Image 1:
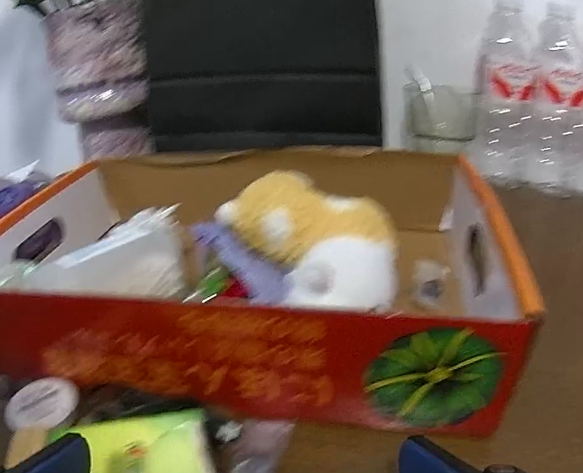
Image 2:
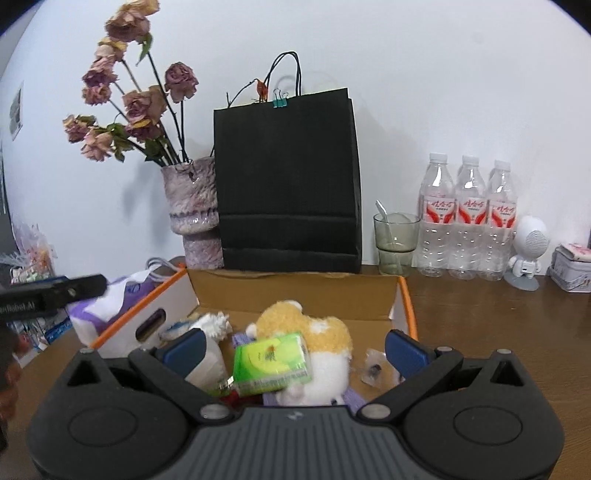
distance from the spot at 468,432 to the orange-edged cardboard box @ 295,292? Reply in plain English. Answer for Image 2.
The estimated distance from the orange-edged cardboard box @ 295,292 to the spot at 468,432 is 13.5 in.

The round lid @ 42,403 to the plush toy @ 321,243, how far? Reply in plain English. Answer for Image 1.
The distance separating the round lid @ 42,403 and the plush toy @ 321,243 is roughly 7.0 in.

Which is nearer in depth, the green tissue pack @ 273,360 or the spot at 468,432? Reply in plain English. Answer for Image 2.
Checking the green tissue pack @ 273,360 against the spot at 468,432, the one with less depth is the spot at 468,432.

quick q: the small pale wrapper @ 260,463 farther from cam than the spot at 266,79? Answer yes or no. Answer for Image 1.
no

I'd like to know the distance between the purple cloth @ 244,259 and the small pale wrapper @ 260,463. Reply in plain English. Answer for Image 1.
The direct distance between the purple cloth @ 244,259 and the small pale wrapper @ 260,463 works out to 4.9 in.

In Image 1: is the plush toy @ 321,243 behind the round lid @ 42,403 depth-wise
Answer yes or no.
yes

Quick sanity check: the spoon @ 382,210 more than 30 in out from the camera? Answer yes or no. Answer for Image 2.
no

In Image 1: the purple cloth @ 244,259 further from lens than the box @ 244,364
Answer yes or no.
yes

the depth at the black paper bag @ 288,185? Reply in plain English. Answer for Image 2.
The depth of the black paper bag @ 288,185 is 17.2 in.

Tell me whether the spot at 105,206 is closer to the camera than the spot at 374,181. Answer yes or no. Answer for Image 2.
no

